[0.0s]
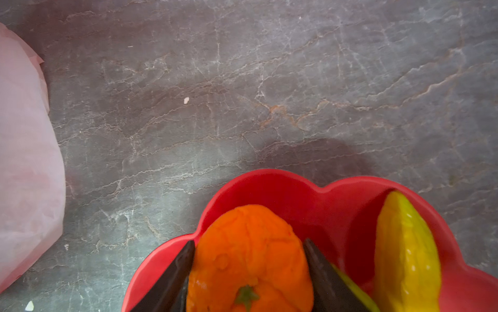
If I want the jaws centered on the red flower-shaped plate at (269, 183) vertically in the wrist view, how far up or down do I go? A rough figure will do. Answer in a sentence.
In the eye-in-hand camera, the up/down gap between the gripper's aim and the red flower-shaped plate at (269, 183) is 14 mm up.
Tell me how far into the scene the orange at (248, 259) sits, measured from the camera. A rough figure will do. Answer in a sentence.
From where the picture was taken, the orange at (248, 259) is about 73 mm away.
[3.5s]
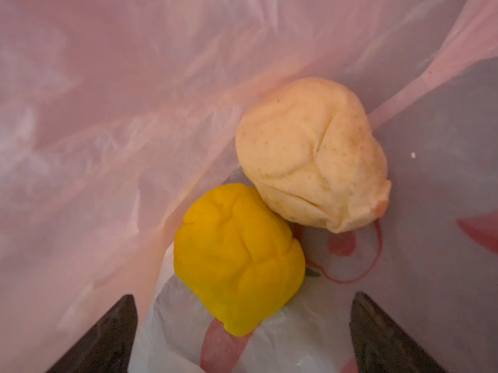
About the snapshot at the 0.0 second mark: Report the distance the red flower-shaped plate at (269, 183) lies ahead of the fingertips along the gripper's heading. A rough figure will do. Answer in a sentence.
In the gripper's forward direction, the gap from the tips to the red flower-shaped plate at (269, 183) measures 38 mm.
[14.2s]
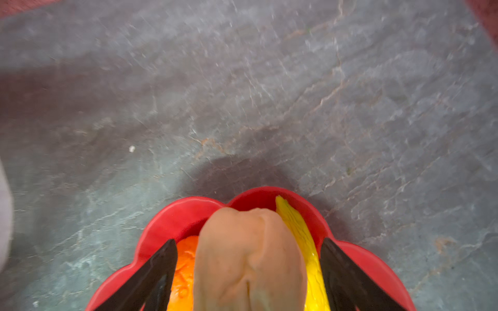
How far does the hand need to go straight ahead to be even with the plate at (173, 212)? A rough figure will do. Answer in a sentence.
Only counting the approach direction, the plate at (173, 212) is forward of the fingertip plane by 51 mm.
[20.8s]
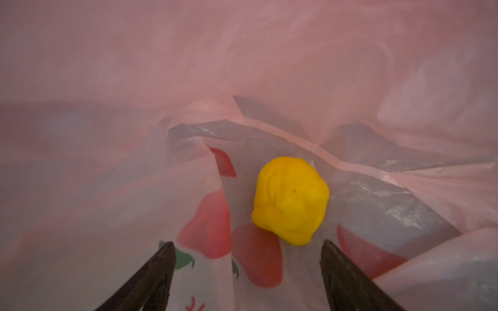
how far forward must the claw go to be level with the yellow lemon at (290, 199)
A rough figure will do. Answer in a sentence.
For the fingertips to be even with the yellow lemon at (290, 199), the arm must advance 47 mm.
